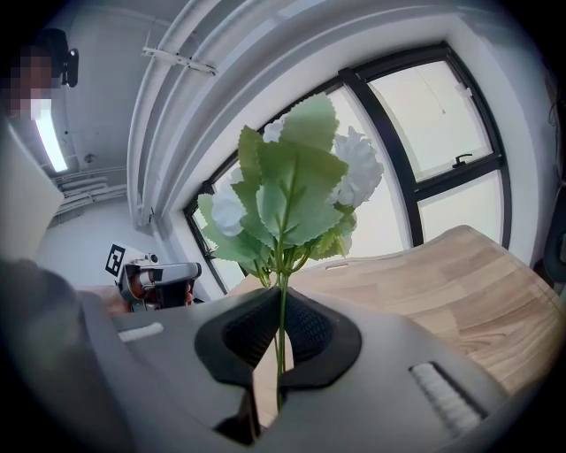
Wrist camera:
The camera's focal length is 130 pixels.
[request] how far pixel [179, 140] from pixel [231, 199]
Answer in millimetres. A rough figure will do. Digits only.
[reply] 1343
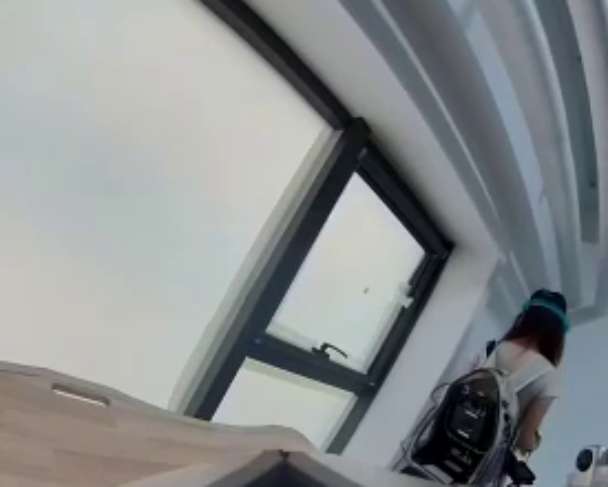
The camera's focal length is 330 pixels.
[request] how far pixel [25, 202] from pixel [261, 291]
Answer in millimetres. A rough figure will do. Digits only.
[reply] 734
